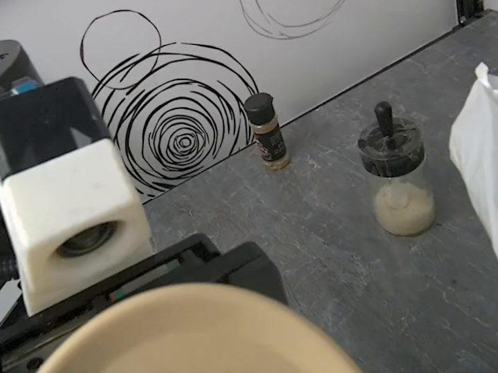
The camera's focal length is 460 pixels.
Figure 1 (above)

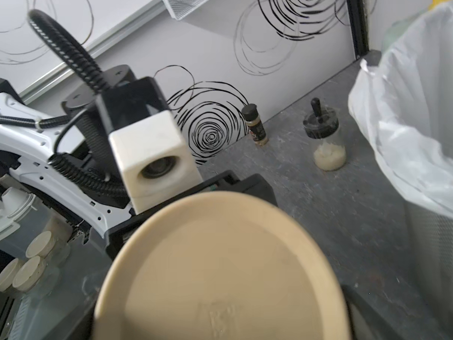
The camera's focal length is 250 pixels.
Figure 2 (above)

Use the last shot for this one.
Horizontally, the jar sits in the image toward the right.
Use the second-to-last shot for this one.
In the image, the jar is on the right.
